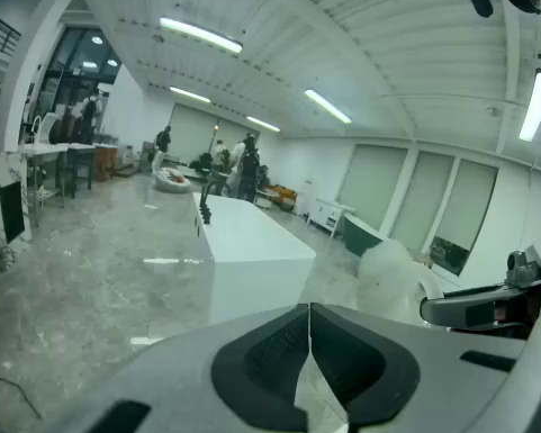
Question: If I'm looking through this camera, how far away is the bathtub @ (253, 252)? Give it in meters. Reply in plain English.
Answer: From where the picture was taken, the bathtub @ (253, 252) is about 1.00 m away.

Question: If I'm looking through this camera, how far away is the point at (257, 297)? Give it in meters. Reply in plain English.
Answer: From where the picture was taken, the point at (257, 297) is about 1.01 m away.

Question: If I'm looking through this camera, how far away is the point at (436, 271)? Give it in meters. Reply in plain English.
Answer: From where the picture was taken, the point at (436, 271) is about 2.13 m away.

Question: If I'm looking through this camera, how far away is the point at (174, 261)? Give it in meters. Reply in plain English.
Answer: From where the picture was taken, the point at (174, 261) is about 1.55 m away.

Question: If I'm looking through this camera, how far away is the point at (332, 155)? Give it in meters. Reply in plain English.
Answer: From where the picture was taken, the point at (332, 155) is about 4.72 m away.

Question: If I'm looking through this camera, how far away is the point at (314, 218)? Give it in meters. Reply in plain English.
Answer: From where the picture was taken, the point at (314, 218) is about 4.37 m away.

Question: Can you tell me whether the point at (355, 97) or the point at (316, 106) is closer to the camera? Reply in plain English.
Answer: Comparing the point at (355, 97) with the point at (316, 106), the nearer to the camera is the point at (355, 97).

